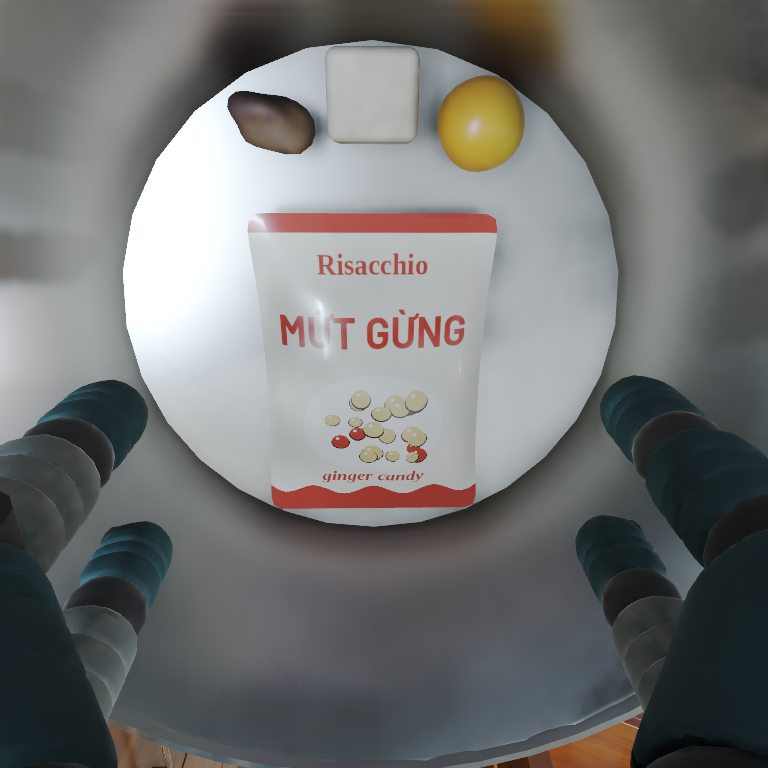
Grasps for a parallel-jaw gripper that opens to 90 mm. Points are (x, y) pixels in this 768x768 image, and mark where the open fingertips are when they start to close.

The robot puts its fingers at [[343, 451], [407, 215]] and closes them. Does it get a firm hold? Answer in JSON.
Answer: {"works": false, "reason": "too_narrow"}

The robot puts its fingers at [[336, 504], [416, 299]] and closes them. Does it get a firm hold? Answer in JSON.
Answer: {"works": false, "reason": "finger_hits_object"}

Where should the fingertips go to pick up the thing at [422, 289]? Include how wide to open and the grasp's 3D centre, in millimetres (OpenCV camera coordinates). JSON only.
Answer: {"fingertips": [[248, 369], [496, 371]], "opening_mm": 90, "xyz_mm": [-4, -5, 193]}

